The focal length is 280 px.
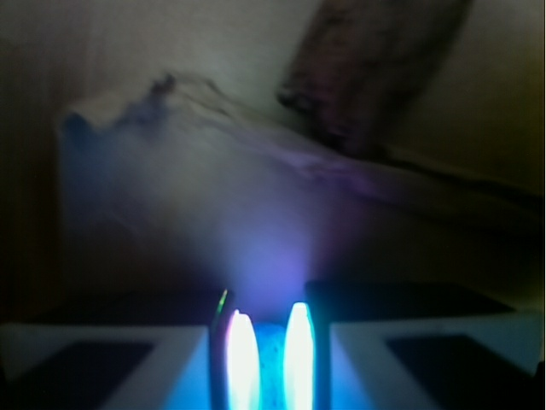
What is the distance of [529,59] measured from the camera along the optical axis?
5.5 cm

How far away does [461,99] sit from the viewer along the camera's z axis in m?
0.059

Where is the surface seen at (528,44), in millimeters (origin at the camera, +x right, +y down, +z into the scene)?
(61, -37, 54)

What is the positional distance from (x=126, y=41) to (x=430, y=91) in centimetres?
6.8

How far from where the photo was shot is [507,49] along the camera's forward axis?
0.182 feet

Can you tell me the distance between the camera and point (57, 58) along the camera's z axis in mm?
61

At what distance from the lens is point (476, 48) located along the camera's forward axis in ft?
0.183

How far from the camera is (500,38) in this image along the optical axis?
0.055 meters

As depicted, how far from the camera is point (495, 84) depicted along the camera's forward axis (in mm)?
57

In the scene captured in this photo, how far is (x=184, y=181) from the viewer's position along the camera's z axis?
6.5cm

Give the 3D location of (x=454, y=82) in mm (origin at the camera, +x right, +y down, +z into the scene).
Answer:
(43, -28, 58)

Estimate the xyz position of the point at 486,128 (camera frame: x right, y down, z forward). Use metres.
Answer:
(0.052, -0.018, 0.060)

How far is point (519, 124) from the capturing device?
59mm
